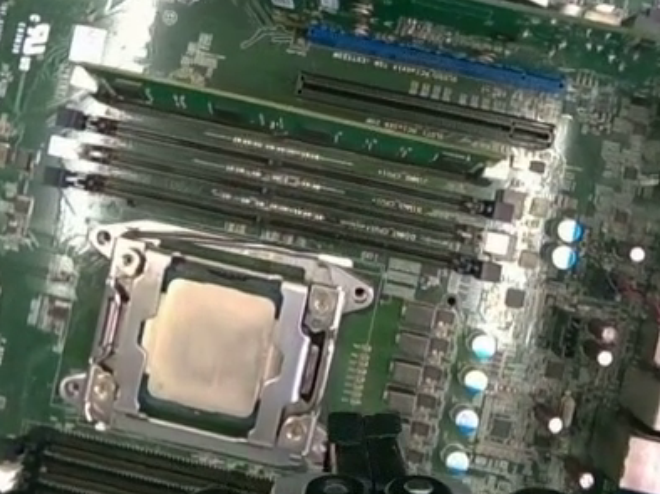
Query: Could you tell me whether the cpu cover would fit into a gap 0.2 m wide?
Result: yes
